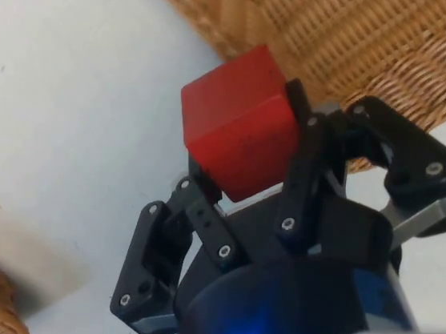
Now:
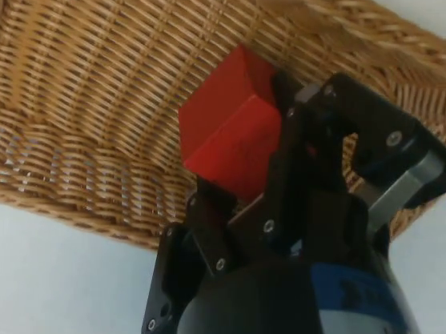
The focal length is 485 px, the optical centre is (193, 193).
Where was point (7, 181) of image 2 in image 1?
out of view
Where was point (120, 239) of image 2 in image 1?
[202, 35]
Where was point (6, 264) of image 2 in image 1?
[16, 65]
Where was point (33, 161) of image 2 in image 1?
out of view
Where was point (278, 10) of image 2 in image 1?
out of view
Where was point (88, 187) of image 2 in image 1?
out of view
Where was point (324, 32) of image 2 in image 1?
out of view
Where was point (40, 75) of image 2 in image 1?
out of view
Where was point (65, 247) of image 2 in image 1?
[91, 63]
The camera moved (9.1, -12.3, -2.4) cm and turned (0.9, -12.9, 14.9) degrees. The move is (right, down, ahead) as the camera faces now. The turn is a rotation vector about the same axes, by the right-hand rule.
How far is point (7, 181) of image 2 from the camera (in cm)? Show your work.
In image 1: out of view, so can't triangulate
Depth ≈ 28.3 cm
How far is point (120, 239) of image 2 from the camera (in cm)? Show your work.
In image 1: (202, 35)
Lens distortion: small
With the camera's turn undone = (202, 35) rotated by (-0.9, 12.9, -14.9) degrees = (271, 29)
Disparity in y = 29 − 239 = -210 px
Pixels from centre = 29 − 193 = -164 px
Depth = (focal length × move down − pixels from centre × move ahead) / disparity = (485 × (-12.3) − (-164) × (-2.4)) / (-210) = (-5965.5 − 393.6) / (-210) = -6359.1 / (-210) = 30.3 cm
